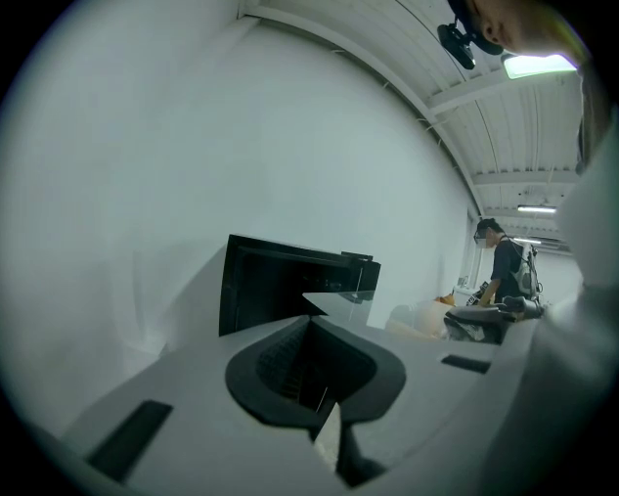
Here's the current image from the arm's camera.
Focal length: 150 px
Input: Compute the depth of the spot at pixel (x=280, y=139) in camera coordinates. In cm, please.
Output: 68.0
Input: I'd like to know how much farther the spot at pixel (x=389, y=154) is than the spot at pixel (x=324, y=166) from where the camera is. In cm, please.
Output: 22.2
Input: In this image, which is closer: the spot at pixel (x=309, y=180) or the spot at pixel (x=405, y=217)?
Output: spot at pixel (x=309, y=180)
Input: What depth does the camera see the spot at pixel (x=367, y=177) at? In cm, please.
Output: 92.7
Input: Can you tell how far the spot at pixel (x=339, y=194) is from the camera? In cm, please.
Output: 84.9
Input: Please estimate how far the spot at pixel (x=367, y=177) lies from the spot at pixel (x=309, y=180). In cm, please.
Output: 44.7
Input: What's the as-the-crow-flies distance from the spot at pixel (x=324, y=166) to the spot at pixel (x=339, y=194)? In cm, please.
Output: 18.7
